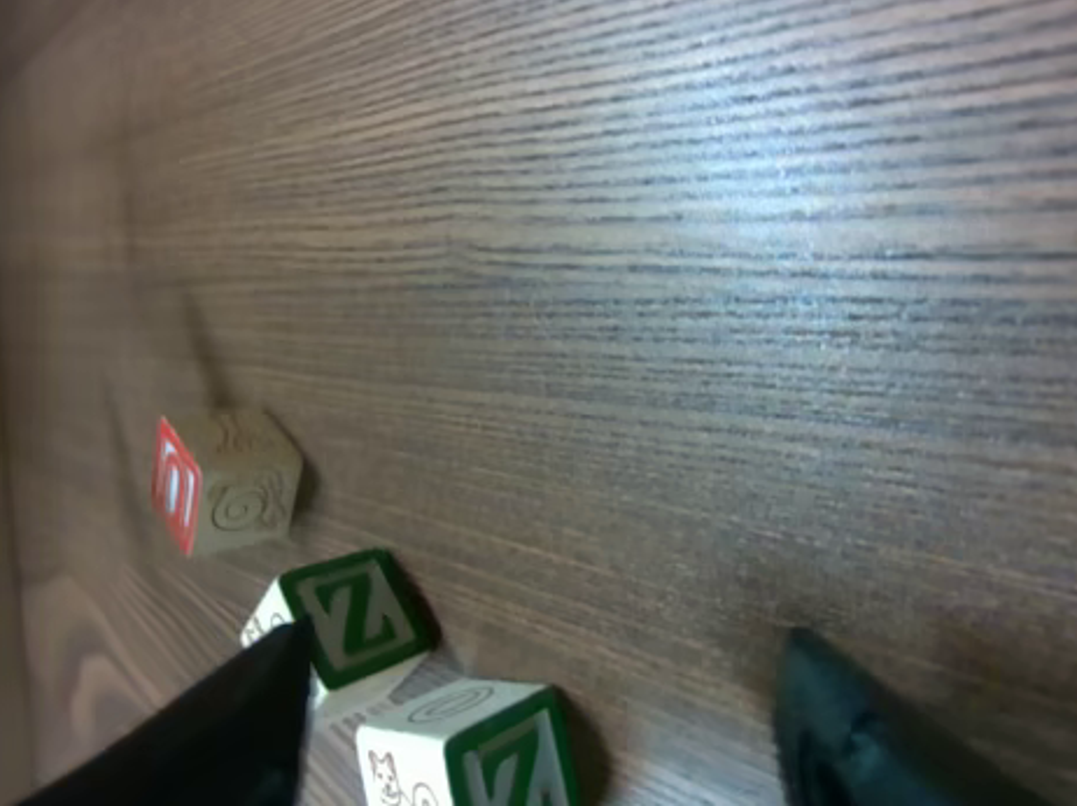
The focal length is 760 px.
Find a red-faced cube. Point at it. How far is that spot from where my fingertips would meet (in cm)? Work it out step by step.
Where the fingertips would meet: pixel (543, 662), depth ≈ 9.5 cm
Red-faced cube: pixel (229, 464), depth ≈ 20.4 cm
Ahead = object depth - fingertip depth = 20.4 - 9.5 = 10.9 cm
Right of the fingertips ≈ -8.5 cm
Down from the fingertips ≈ -1.3 cm
Total distance = √(ahead² + right² + down²) = √(10.9² + (-8.5)² + (-1.3)²) = 13.9 cm
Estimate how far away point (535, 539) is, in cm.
15.5
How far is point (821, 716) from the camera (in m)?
0.079
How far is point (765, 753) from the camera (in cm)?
12.2
